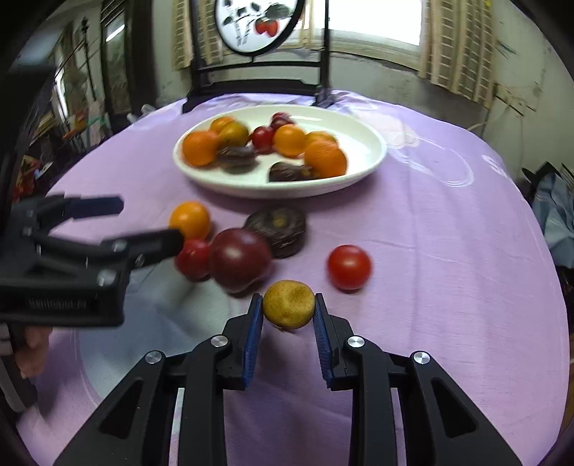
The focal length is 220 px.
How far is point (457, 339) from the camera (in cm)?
11.1
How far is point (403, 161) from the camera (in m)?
0.252
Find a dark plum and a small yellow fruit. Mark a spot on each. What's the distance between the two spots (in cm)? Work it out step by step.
Dark plum: at (239, 259), depth ≈ 12.3 cm
Small yellow fruit: at (289, 305), depth ≈ 10.7 cm
Difference across the image ≈ 3.5 cm
Depth difference = 12.3 - 10.7 = 1.6 cm
Distance = sqrt(difference across the image^2 + depth difference^2) = sqrt(3.5^2 + 1.6^2) = 3.8 cm
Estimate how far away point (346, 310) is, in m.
0.137
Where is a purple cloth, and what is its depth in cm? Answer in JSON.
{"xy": [448, 258], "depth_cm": 15.6}
